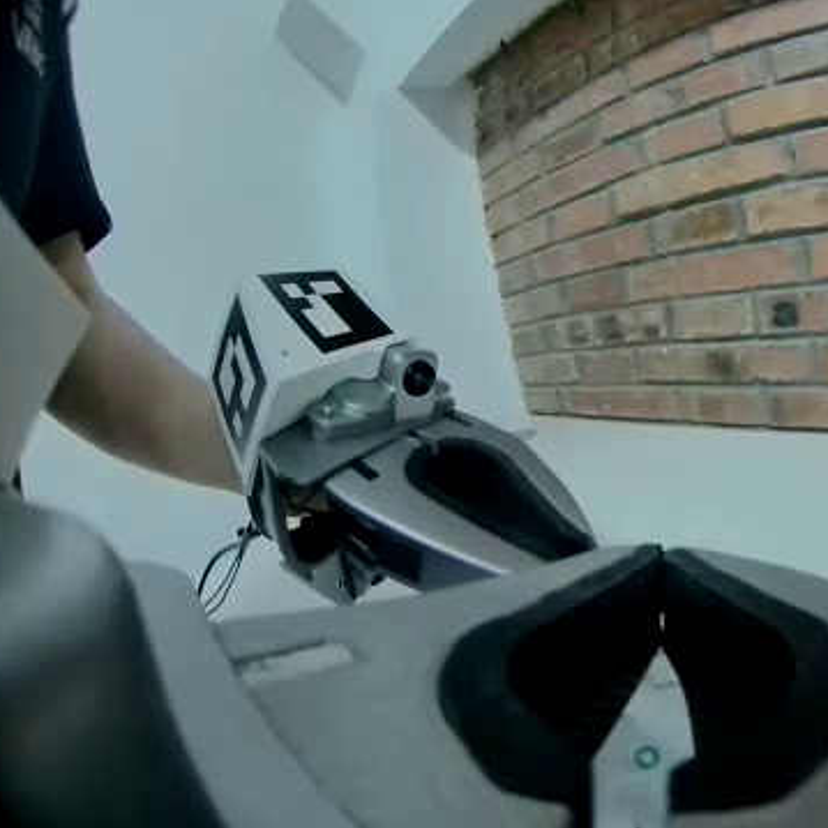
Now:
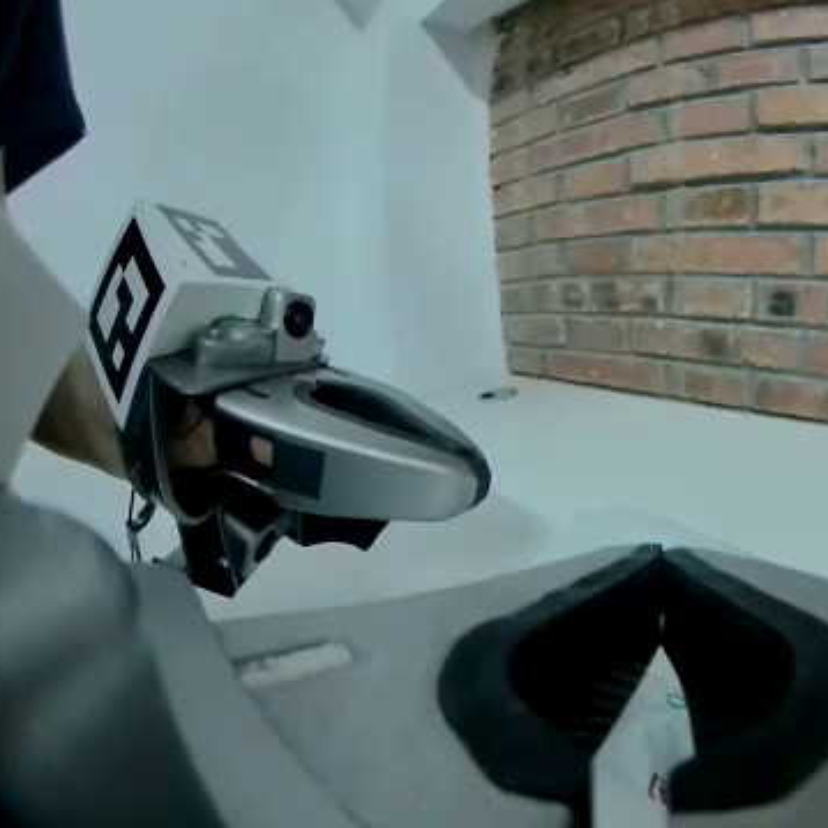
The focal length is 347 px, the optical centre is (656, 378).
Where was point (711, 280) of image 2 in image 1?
[709, 300]
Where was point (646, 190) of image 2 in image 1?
[633, 219]
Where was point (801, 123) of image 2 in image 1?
[775, 127]
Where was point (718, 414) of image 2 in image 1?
[735, 435]
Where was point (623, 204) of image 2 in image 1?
[613, 236]
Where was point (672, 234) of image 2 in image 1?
[664, 259]
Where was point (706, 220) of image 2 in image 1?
[696, 240]
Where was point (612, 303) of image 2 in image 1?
[616, 335]
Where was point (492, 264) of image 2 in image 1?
[500, 310]
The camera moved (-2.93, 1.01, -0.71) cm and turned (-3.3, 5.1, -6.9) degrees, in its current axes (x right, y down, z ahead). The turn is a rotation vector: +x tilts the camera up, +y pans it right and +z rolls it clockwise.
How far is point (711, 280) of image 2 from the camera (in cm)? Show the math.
In image 1: (709, 300)
Lens distortion: small
With the camera's turn undone = (709, 300) rotated by (3.3, -5.1, 6.9) degrees = (689, 285)
Parallax in x = 689 - 711 = -22 px
Pixels from centre = 689 - 656 = 33 px
Depth = (focal length × move right - pixels from centre × move ahead) / parallax = (347 × (-2.93) - 33 × (-0.71)) / (-22) = (-1016.71 - (-23.43)) / (-22) = -993.28 / (-22) = 45.1 cm
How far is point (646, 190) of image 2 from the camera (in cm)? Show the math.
In image 1: (633, 219)
Lens distortion: too large to triangulate
Estimated depth ≈ 44.8 cm
